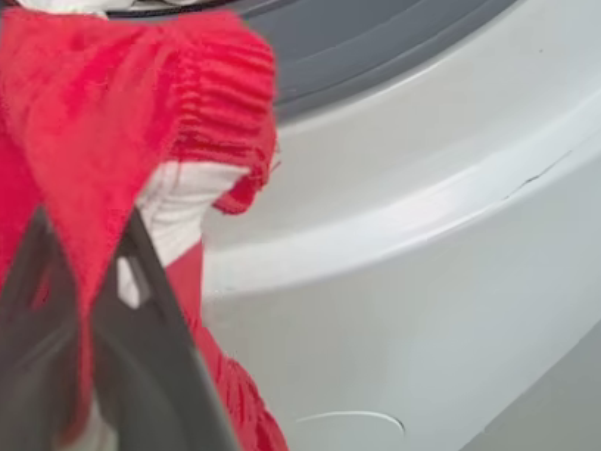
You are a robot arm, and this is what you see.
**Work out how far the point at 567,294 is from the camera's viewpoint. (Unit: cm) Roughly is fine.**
Approximately 42 cm.

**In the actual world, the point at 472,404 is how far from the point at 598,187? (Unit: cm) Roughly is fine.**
That's roughly 19 cm.

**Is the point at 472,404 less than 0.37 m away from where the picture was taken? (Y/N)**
N

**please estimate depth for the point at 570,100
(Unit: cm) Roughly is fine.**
32 cm from the camera.

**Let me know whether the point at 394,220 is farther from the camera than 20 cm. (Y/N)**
Y

